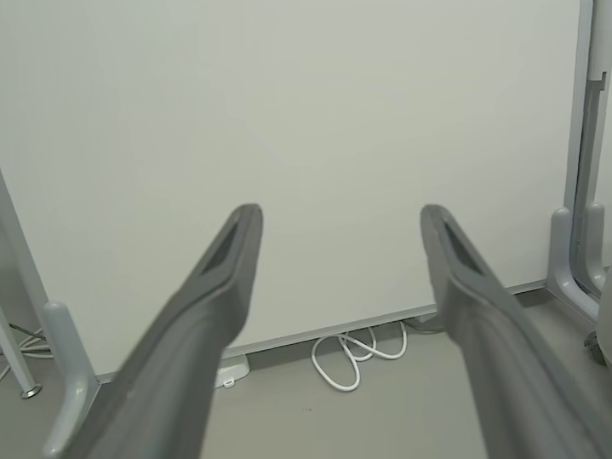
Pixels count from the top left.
viewer distance to the spot at pixel 250,174 (inches): 27.6
the spot at pixel 284,337 camera range (inches): 33.2
depth separation the spot at pixel 156,71 to the spot at pixel 45,320 (inches): 5.7
